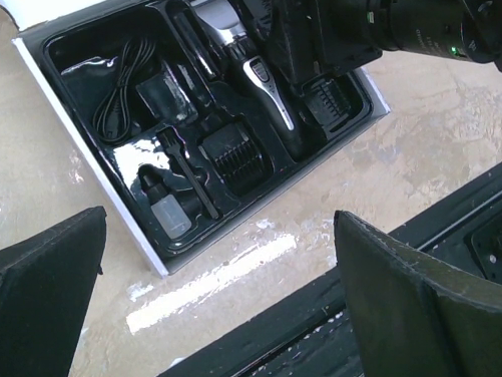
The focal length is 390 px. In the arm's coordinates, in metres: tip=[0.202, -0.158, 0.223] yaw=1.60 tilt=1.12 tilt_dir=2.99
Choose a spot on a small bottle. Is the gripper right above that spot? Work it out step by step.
Small bottle: pixel (167, 210)
Spot straight below the gripper: (154, 232)
Error right in the picture ≈ 0.009 m
Error up in the picture ≈ 0.017 m
Picture right, in the arm's axes = (cos(yaw), sin(yaw)) = (cos(1.60), sin(1.60)) = (-0.029, 1.000)
Picture up, in the arm's axes = (-sin(yaw), cos(yaw)) = (-1.000, -0.029)
Move = error right × picture right + error up × picture up = 0.009 × (-0.029, 1.000) + 0.017 × (-1.000, -0.029) = (-0.017, 0.009) m
New position = tip + move = (0.202, -0.158) + (-0.017, 0.009) = (0.185, -0.149) m
Distance to move = √((-0.017)² + 0.009²) = 0.019 m
Lined up (within 0.02 m)? 0.019 < 0.02, so yes
